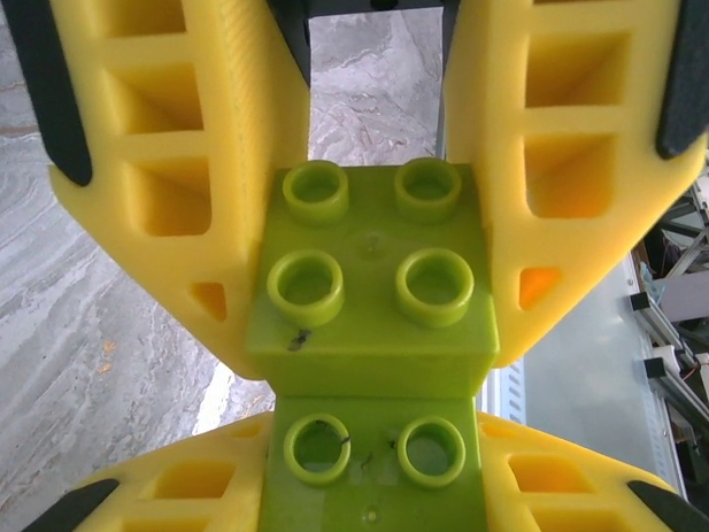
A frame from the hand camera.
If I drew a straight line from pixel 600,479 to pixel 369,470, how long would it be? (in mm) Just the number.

32

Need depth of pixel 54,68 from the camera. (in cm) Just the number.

5.2

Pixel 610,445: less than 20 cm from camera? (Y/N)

N

